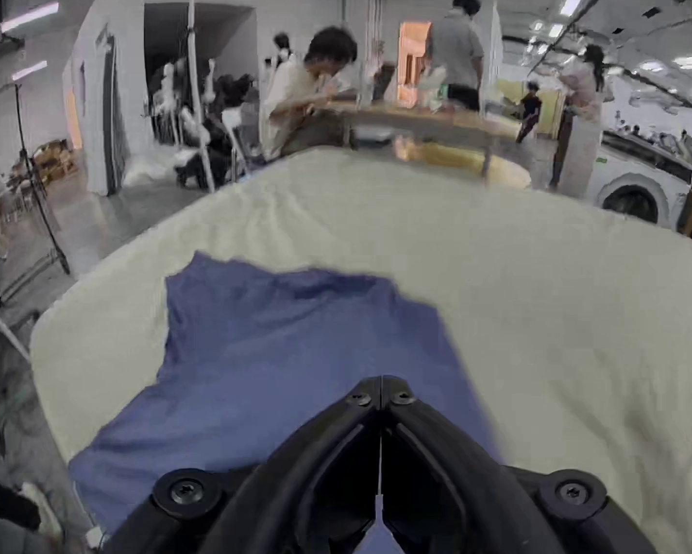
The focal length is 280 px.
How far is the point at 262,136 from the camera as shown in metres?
1.29

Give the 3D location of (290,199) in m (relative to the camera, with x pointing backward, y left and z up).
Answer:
(-0.605, 0.128, 0.172)

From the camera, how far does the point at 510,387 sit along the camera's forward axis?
24.7cm

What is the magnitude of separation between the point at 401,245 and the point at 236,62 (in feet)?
16.81

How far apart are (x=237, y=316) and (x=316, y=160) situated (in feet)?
2.30

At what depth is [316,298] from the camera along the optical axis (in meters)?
0.36

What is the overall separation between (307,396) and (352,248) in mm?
258

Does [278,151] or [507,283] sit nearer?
[507,283]

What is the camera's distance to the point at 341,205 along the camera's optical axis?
582mm

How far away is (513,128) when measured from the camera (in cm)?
81.6

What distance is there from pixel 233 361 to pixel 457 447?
27.6 cm

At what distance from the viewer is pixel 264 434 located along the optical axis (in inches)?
8.91

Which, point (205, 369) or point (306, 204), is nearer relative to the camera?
point (205, 369)

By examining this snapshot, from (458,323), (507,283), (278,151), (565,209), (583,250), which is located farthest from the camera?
(278,151)

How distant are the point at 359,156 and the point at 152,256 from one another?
0.74 metres

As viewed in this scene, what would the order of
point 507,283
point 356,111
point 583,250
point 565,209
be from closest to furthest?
point 507,283 < point 583,250 < point 565,209 < point 356,111

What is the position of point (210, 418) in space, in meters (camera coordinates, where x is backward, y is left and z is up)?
(-0.233, 0.135, -0.139)

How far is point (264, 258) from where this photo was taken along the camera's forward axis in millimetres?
432

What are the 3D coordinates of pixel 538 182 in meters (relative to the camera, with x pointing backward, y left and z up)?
(-2.621, -2.282, 1.106)

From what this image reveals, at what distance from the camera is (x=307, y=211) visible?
562 mm

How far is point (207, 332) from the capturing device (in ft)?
1.04

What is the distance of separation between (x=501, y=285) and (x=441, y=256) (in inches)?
4.29
